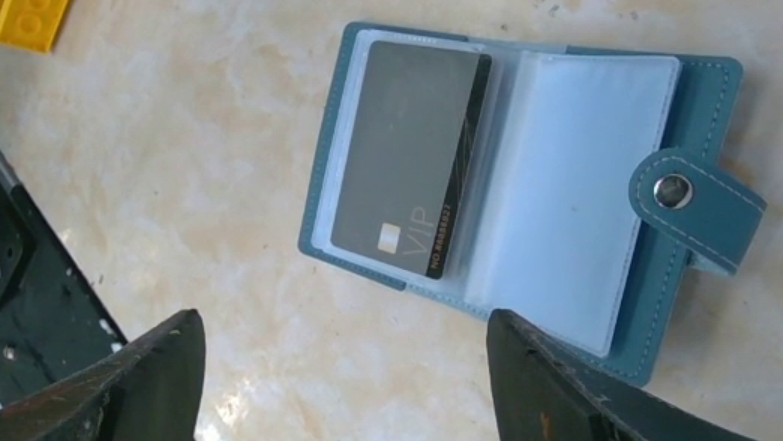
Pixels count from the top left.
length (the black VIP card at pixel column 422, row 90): 9 cm
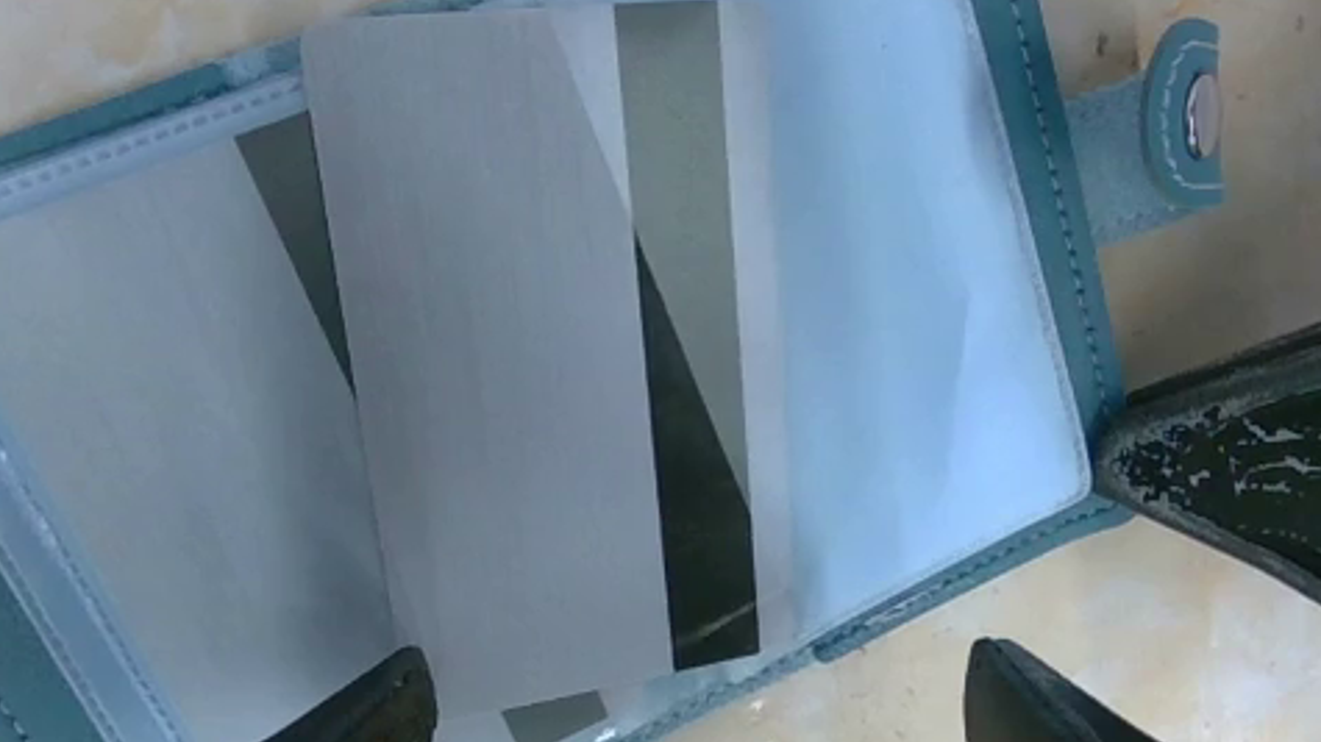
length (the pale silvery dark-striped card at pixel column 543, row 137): 9 cm
